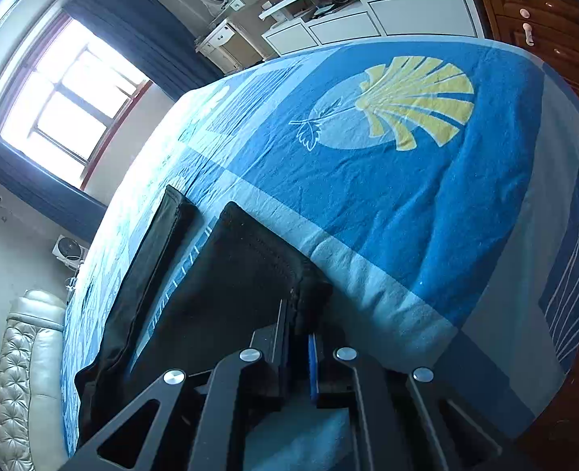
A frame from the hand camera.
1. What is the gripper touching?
black fabric garment
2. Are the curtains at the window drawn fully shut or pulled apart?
pulled apart
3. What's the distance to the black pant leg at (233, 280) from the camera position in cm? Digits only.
15.0
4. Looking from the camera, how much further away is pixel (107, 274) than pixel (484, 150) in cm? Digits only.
39.6
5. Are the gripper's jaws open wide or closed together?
closed together
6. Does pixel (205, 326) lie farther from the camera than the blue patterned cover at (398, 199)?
Yes
